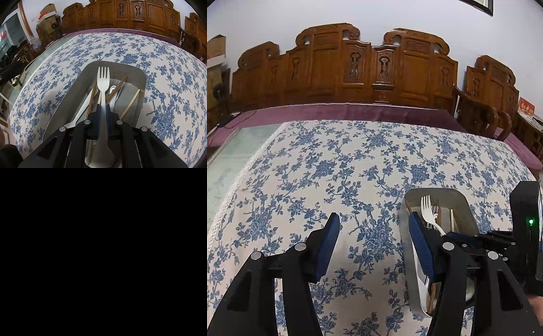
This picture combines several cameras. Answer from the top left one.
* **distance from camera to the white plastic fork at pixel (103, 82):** 156 millimeters
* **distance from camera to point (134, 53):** 254 millimeters
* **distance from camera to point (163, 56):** 228 millimeters
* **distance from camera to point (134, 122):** 127 millimeters
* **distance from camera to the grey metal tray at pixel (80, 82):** 158 millimeters
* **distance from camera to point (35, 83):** 270 millimeters
